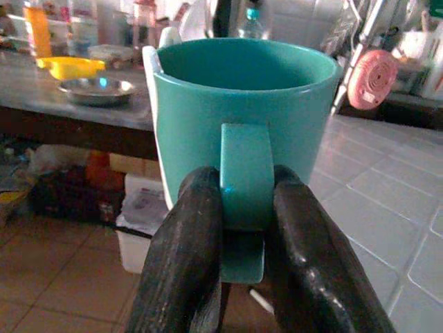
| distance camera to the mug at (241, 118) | 90 millimeters |
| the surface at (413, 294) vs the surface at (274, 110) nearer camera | the surface at (274, 110) |
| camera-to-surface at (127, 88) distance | 634 millimeters |
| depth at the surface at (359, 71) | 688 millimeters |
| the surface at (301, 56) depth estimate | 155 millimeters |
